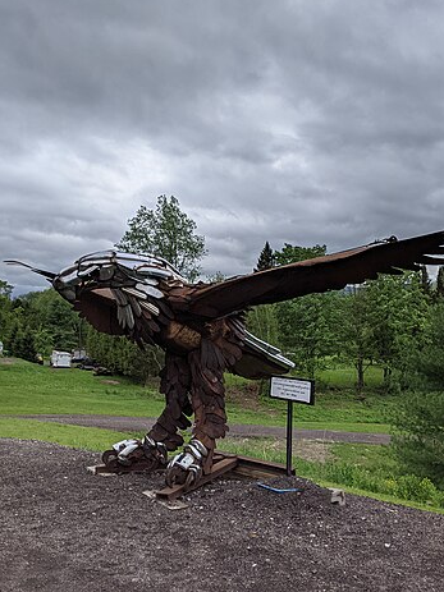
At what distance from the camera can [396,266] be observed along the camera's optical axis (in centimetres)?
527

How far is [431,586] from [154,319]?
396 cm

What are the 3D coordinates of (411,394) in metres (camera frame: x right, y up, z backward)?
(3.40, -1.77, -10.19)

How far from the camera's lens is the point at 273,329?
26.4 m

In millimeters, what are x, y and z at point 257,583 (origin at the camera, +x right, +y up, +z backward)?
(273, -2189, -4334)

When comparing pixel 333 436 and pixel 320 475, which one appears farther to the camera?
pixel 333 436

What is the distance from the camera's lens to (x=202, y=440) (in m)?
6.83

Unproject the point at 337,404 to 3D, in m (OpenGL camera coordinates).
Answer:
(5.87, -5.55, -29.07)

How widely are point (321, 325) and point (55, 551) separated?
80.8ft

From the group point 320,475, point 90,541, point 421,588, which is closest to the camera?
point 421,588

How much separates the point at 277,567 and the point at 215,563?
1.65 ft

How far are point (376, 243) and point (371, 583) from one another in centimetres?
283

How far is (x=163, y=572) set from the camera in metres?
4.51

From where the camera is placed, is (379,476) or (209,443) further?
(379,476)

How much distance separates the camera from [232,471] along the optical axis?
7225 mm

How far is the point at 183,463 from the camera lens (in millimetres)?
6526

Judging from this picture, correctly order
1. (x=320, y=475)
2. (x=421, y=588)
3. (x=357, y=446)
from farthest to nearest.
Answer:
(x=357, y=446) > (x=320, y=475) > (x=421, y=588)

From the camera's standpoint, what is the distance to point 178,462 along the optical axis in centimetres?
654

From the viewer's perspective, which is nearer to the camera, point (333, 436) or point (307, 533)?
point (307, 533)

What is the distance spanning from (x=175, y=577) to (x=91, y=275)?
3.61m

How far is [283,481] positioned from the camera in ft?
22.4

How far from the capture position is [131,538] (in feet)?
17.1

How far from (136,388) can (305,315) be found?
9242 mm
